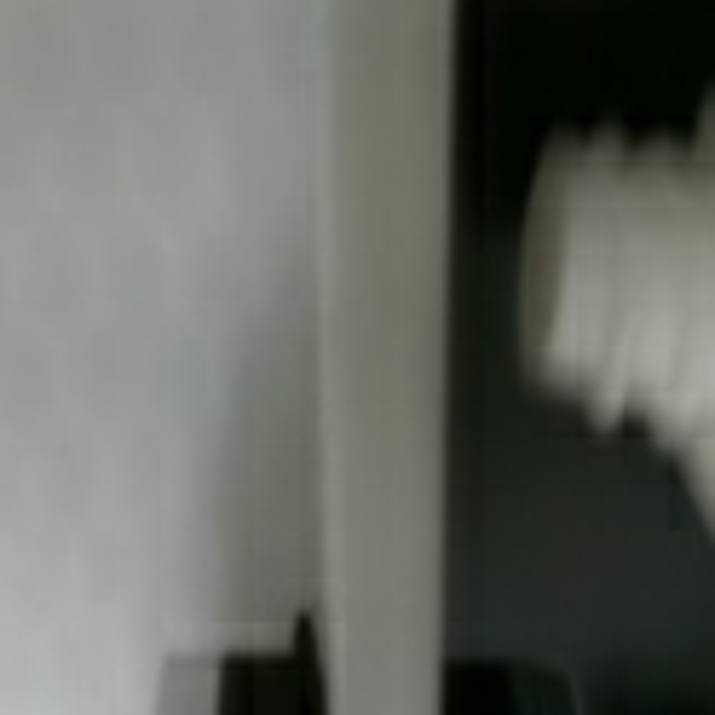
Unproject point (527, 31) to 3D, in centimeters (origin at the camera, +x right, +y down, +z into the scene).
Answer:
(2.6, -2.8, 13.7)

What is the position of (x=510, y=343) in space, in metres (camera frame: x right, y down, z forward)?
(0.025, -0.001, 0.149)

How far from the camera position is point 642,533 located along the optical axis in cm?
15.7

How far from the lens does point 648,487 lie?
15.6 centimetres

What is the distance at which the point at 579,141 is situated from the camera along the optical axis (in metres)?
0.140

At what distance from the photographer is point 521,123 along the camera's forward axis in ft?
0.461

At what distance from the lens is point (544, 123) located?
0.141 m

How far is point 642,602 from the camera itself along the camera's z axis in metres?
0.161

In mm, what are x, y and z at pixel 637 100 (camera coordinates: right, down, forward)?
(43, -22, 140)

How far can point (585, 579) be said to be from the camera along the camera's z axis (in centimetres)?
16.0

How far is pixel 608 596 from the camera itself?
16.1 centimetres

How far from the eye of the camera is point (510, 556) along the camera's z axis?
15.8 cm
